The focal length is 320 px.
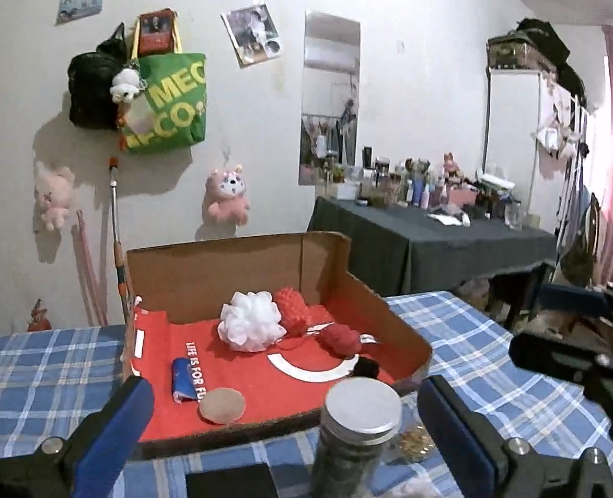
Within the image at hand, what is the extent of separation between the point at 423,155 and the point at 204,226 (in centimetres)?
123.8

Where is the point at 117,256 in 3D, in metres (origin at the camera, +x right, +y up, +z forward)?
(-0.720, -0.014, 1.079)

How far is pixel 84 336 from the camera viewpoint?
424 mm

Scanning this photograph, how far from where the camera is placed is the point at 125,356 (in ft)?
1.000

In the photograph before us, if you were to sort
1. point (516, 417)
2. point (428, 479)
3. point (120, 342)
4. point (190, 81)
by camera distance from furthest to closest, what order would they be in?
point (190, 81), point (120, 342), point (516, 417), point (428, 479)

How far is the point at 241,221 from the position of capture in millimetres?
1342

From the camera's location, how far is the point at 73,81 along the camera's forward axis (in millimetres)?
768

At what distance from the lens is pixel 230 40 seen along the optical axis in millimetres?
1138

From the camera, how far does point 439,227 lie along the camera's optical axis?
115.3 cm

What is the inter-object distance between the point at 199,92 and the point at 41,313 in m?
1.216

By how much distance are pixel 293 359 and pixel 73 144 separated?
1250mm

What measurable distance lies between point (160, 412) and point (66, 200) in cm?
113.6

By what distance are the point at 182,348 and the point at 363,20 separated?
1659 mm

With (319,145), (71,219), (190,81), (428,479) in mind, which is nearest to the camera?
(428,479)

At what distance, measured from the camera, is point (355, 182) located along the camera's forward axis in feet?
4.884

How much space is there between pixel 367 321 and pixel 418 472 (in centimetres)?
26.2

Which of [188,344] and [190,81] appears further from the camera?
[190,81]

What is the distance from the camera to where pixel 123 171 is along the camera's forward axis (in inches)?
45.01

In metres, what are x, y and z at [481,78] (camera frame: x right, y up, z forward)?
(1.163, 1.161, 1.685)

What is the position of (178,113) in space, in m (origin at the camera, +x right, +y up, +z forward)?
(-0.433, 0.489, 0.991)

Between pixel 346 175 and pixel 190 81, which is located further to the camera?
pixel 346 175

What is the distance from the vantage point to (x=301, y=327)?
0.480 meters

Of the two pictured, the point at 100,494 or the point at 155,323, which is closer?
the point at 100,494
